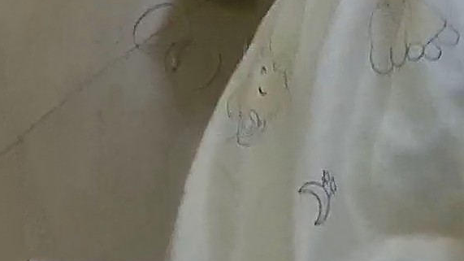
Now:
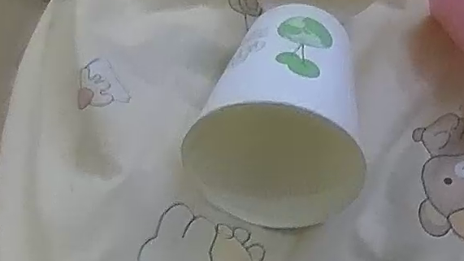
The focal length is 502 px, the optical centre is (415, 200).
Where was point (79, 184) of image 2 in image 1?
out of view
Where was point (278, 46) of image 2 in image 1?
out of view
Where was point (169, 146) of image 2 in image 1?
out of view
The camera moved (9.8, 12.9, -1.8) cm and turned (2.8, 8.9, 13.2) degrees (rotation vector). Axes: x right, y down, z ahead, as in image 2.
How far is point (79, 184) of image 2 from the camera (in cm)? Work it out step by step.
Same point in image 1: out of view, so can't triangulate
Depth by eye ≈ 16.8 cm
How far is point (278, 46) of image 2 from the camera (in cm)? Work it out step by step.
Same point in image 1: out of view, so can't triangulate
Depth by eye ≈ 18.2 cm
